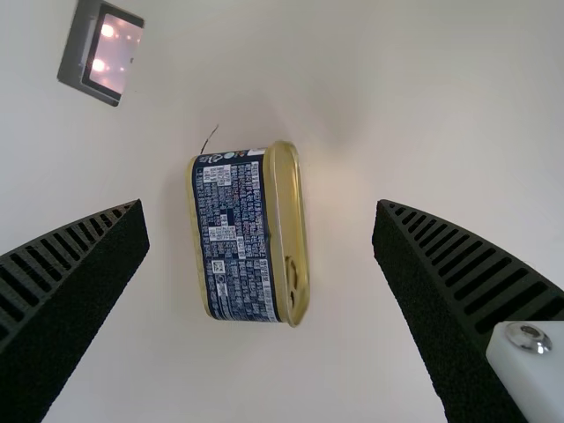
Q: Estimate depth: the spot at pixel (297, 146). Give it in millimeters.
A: 221
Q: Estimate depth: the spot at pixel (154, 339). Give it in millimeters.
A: 256
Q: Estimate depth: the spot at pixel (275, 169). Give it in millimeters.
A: 171
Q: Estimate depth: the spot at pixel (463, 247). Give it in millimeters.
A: 92
